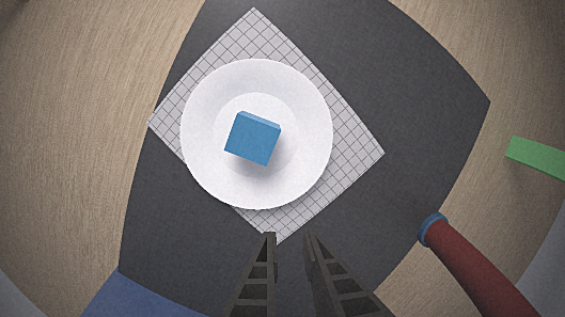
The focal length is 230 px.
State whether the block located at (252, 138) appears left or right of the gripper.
Easy: left.
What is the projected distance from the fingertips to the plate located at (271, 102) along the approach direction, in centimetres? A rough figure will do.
About 30 centimetres along the axis.
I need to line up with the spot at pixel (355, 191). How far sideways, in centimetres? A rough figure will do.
Estimate: 16 centimetres right.
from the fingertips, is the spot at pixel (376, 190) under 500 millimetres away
yes
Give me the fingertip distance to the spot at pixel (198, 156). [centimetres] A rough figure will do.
Approximately 32 centimetres.
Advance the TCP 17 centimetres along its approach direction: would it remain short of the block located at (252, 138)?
yes
